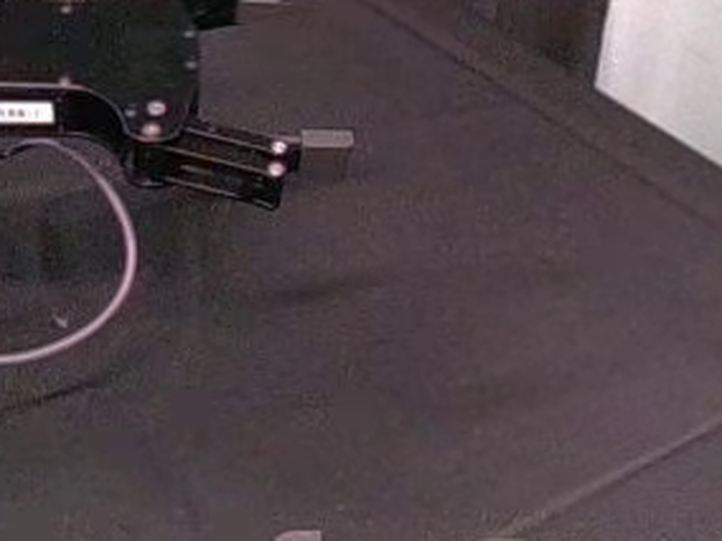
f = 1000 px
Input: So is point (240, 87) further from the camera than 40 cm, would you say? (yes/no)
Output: Yes.
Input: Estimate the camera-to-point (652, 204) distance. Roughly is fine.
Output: About 51 cm.
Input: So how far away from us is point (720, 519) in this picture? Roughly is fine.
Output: About 35 cm.
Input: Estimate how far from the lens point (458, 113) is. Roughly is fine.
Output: About 59 cm.
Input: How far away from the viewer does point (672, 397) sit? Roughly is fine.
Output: About 40 cm.
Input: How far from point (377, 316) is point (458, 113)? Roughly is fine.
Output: About 20 cm.
